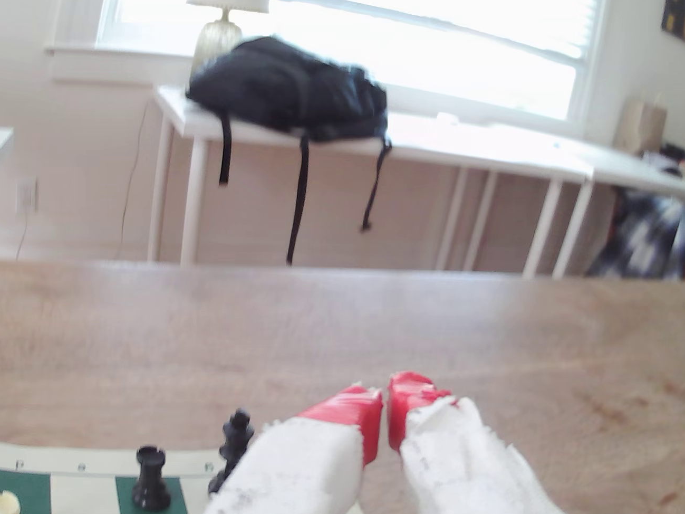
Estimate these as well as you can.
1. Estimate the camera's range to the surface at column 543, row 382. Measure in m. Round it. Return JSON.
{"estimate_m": 0.52}
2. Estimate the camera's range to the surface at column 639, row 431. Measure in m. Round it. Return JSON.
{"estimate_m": 0.47}
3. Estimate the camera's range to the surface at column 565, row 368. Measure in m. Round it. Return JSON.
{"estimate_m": 0.55}
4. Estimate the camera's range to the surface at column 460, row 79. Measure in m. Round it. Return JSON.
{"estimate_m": 2.43}
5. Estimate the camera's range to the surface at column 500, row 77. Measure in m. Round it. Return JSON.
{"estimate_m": 2.47}
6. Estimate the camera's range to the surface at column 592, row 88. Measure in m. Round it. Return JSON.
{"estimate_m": 2.59}
